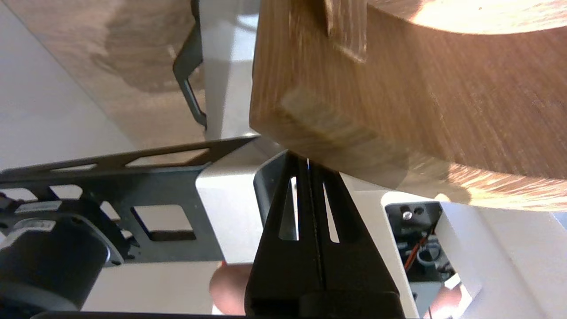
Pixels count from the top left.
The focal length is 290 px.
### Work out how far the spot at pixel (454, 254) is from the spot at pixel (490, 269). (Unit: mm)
73

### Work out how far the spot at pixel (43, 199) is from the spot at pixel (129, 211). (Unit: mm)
78

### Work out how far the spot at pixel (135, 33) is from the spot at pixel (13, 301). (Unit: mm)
697

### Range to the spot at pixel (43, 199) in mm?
273

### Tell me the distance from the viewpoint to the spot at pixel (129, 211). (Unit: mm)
284

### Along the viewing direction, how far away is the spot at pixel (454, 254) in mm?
268

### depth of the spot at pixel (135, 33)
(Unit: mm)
738

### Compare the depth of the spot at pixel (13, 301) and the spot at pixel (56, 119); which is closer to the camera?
spot at pixel (13, 301)

